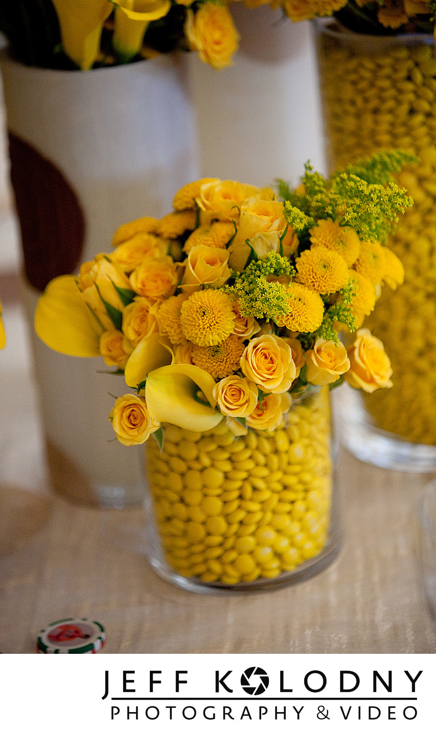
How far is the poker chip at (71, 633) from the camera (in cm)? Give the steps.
Endpoints: (37, 637), (105, 637)
Physical span ≈ 3.9 cm
Span in pixels = 105 − 37 = 68 px
Focal length ≈ 1900 px
Distance = focal length × physical span / span in pixels = 1900 × 3.9 / 68 = 109.0 cm
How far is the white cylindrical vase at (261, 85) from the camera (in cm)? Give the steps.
Endpoints: (262, 5), (262, 186)
Physical span ≈ 12.3 cm
Span in pixels = 186 − 5 = 181 px
Distance = focal length × physical span / span in pixels = 1900 × 12.3 / 181 = 129.1 cm
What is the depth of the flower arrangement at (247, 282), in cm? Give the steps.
Endpoints: (37, 334), (404, 274)
Physical span ≈ 20.9 cm
Span in pixels = √((404 − 37)² + (334 − 274)²) = 372 px
Distance = focal length × physical span / span in pixels = 1900 × 20.9 / 372 = 106.7 cm
